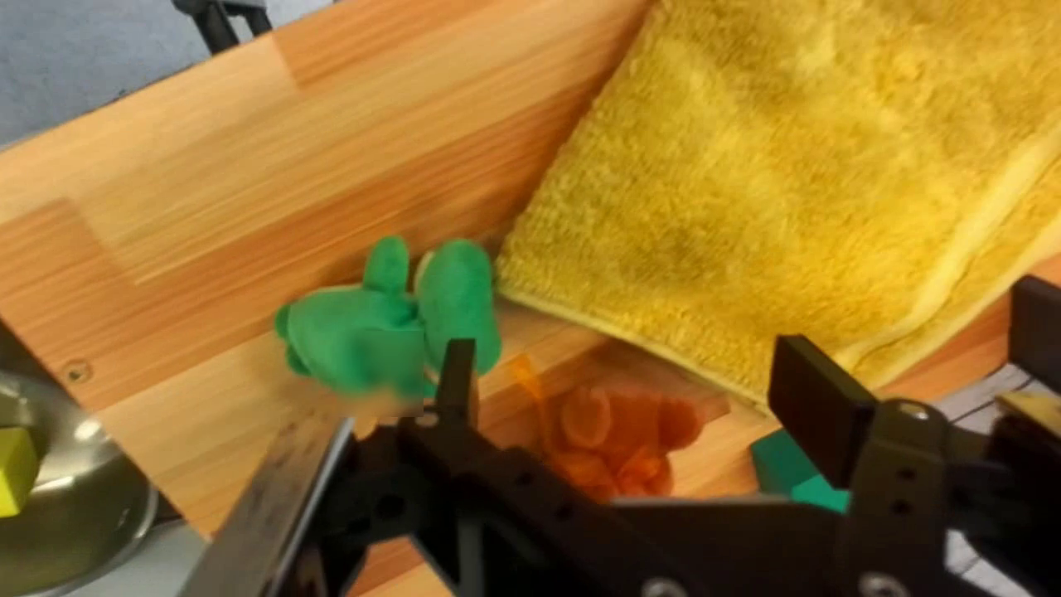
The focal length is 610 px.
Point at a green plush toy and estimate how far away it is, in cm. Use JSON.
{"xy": [366, 332], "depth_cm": 18.3}
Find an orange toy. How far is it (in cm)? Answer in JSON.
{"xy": [613, 429], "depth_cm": 21.1}
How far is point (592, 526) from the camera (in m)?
0.081
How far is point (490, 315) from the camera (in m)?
0.189
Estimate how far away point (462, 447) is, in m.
0.106
